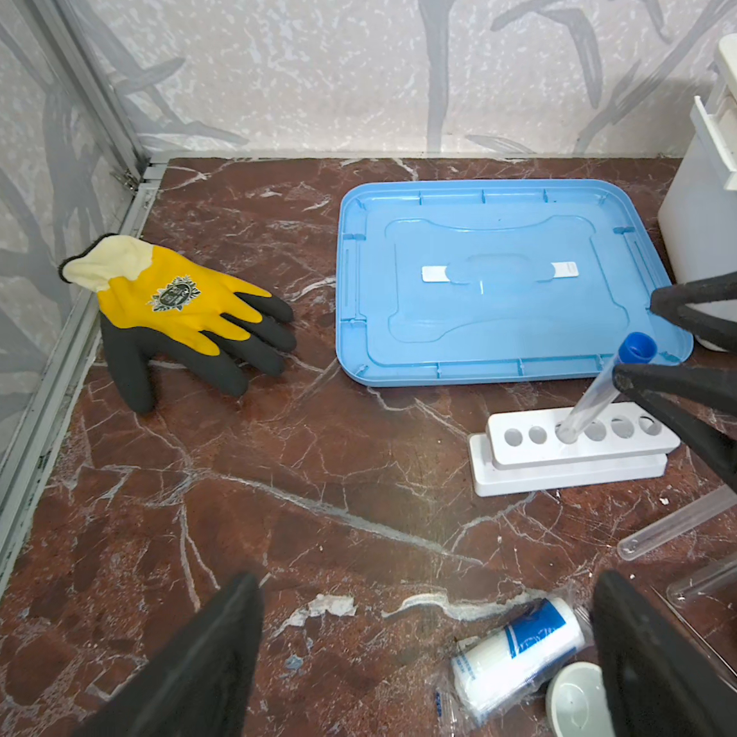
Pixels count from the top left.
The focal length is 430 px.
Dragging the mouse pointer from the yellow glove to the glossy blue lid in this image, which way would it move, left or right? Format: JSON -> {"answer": "right"}
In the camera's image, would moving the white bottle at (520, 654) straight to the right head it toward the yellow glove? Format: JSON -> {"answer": "no"}
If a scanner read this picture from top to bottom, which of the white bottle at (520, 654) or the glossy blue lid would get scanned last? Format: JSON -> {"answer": "the white bottle"}
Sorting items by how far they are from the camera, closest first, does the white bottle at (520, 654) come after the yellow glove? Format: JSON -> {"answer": "no"}
